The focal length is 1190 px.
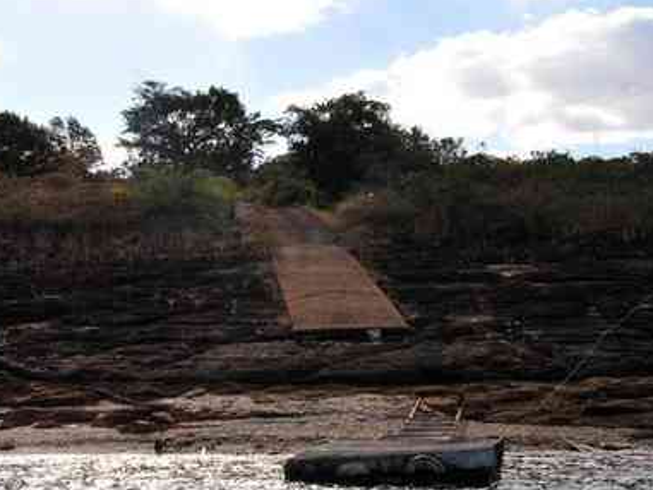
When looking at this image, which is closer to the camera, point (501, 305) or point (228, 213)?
point (501, 305)

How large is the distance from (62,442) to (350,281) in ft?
49.3

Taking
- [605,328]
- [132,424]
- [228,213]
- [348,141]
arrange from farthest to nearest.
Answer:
[348,141] → [228,213] → [605,328] → [132,424]

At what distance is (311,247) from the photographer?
40.5 metres

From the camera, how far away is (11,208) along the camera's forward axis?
4417 centimetres

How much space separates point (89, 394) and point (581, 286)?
587 inches

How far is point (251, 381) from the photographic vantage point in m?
24.8

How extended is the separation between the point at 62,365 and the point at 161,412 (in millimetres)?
4790

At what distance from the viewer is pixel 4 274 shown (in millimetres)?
36458

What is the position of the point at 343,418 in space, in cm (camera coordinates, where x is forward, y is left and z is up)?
(2169, -31, -317)

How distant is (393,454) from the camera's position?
1696 cm

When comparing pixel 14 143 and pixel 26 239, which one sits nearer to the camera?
pixel 26 239

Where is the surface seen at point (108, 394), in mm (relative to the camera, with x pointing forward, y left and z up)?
(24089, 4437, -3056)

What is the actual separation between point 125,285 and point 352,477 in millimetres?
18794

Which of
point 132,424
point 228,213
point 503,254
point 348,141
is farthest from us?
point 348,141

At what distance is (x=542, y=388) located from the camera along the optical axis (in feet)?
77.9

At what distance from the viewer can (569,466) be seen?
18.0 m

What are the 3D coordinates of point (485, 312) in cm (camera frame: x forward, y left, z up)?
(3031, -401, -171)

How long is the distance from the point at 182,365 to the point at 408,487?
1015 cm

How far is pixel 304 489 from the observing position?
1656cm

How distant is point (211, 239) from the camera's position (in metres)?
41.4

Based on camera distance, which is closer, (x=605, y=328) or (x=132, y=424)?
(x=132, y=424)

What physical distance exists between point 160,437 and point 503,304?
42.9 ft
